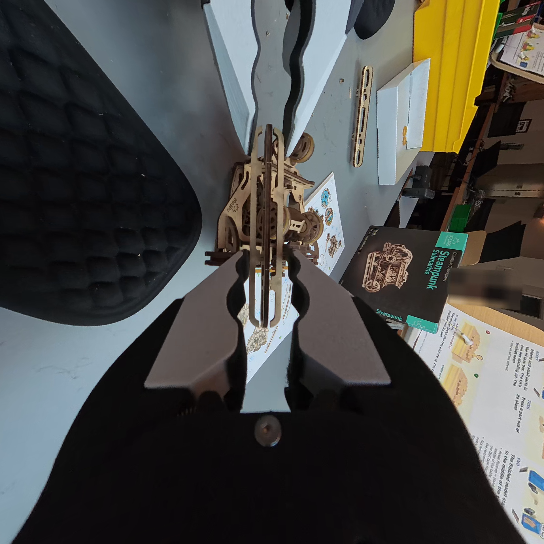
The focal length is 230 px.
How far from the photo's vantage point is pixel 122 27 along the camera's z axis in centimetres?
13.4

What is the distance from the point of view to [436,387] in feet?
0.204

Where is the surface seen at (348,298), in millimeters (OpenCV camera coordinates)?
(31, 11, 94)

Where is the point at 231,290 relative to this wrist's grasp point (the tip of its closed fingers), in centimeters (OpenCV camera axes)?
(-1.6, 2.1, -5.5)

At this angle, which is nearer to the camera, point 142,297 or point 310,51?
point 310,51

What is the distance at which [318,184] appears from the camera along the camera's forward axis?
32.2 cm

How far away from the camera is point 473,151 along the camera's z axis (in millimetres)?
2062

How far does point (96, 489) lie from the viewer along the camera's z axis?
0.042 meters

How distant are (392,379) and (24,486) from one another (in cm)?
24.1

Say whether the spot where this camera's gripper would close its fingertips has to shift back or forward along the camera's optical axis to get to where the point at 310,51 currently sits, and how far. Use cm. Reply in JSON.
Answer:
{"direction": "back", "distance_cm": 3.6}

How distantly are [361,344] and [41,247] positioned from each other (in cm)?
15.9

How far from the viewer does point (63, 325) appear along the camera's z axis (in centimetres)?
14.6

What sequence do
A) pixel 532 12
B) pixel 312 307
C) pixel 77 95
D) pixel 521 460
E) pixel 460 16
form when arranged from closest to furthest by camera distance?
pixel 312 307 < pixel 77 95 < pixel 521 460 < pixel 460 16 < pixel 532 12

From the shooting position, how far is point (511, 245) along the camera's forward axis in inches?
63.92

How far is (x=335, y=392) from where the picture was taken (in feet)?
0.205

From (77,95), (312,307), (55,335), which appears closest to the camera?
(312,307)

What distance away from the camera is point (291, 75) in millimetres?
133

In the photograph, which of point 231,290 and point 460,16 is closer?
point 231,290

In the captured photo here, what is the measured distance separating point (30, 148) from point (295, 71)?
0.139 metres

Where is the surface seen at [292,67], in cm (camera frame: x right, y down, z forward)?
(1.2, -11.5, 12.8)

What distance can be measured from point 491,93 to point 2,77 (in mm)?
4918

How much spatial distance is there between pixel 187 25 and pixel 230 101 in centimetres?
9.1

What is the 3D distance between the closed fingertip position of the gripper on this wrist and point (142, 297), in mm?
96

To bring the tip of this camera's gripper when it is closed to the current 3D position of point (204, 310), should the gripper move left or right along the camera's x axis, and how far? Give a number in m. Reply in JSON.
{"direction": "left", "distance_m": 0.024}

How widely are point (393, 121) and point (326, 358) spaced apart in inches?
18.74

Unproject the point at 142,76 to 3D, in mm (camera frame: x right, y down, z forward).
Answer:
(-83, -125, 146)

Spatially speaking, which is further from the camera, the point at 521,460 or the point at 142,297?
the point at 521,460
